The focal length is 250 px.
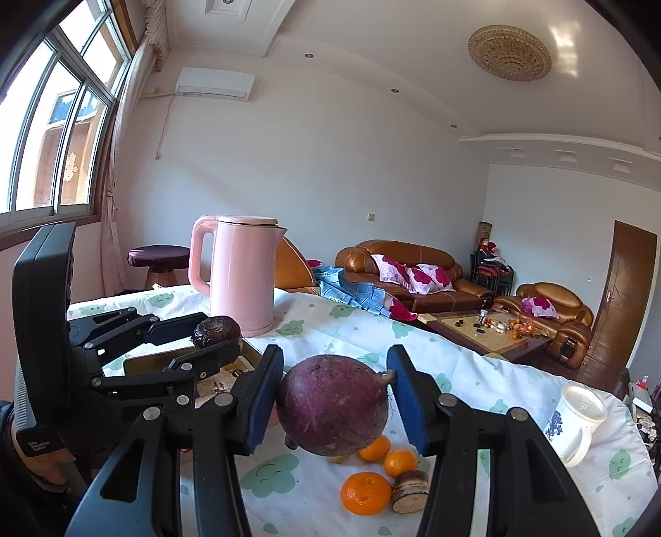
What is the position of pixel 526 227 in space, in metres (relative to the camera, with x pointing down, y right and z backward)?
(-0.948, 3.232, -3.264)

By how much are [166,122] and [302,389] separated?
2.813 meters

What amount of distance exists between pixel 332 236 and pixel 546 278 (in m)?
3.399

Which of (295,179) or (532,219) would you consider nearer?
(295,179)

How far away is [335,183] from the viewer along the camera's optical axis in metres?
2.700

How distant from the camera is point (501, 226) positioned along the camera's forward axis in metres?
3.711

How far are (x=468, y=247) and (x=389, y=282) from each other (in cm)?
250.5

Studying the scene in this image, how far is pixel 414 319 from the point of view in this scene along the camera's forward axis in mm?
1757

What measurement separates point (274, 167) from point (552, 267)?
4.174 metres

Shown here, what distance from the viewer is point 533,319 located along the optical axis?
223.8 cm

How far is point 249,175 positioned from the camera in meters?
2.277

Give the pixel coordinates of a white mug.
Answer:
(578, 426)

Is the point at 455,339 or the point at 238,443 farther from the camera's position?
the point at 455,339

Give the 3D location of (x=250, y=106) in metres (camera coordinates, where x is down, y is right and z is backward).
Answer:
(-1.821, -0.852, -2.031)

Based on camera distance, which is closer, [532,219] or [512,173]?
[532,219]

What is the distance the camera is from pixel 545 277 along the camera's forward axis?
296.4cm

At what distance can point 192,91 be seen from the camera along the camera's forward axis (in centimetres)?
163.6

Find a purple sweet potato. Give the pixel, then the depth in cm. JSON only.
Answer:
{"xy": [334, 405], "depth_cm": 8.6}

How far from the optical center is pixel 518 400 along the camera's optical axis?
311 millimetres
